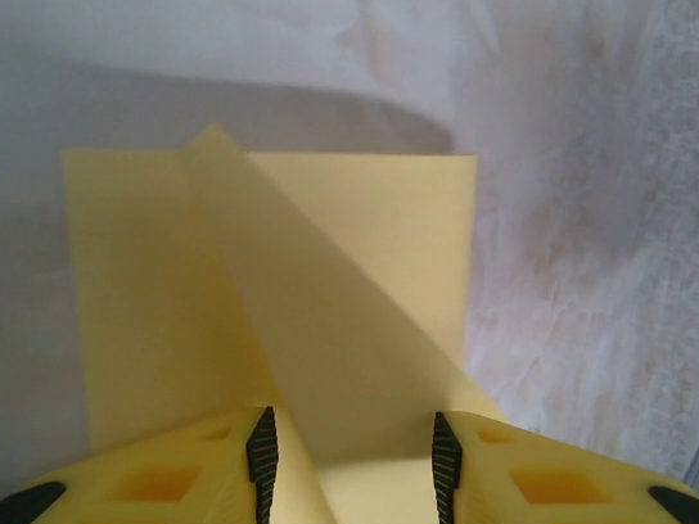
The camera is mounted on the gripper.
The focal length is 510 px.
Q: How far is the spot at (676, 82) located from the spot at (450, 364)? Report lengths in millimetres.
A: 246 mm
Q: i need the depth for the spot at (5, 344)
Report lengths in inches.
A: 2.7 in
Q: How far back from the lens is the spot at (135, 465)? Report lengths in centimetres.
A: 7.1 cm
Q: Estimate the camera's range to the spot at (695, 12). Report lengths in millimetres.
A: 290 mm
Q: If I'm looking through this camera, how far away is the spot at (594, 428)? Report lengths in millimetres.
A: 254 mm
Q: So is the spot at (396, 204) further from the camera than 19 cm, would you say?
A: no
